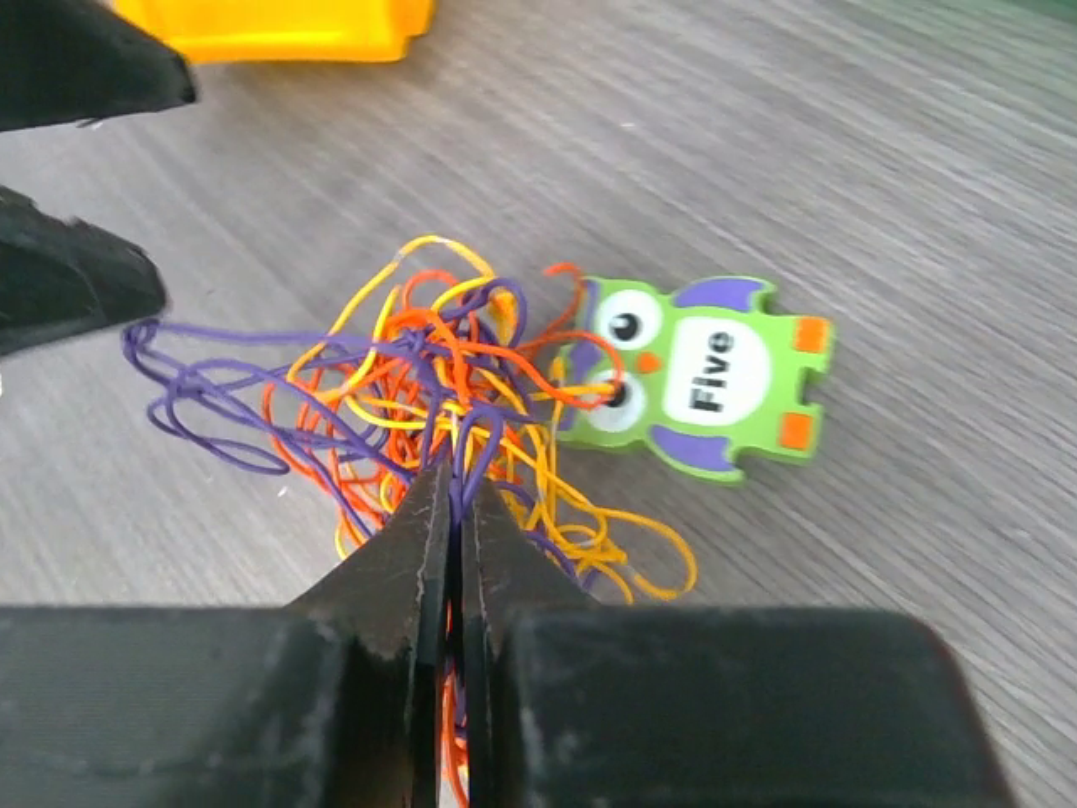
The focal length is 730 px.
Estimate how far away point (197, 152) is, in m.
0.304
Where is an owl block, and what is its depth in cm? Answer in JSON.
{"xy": [726, 361], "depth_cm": 19.0}
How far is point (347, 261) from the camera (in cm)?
26.4
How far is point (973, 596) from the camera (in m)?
0.176
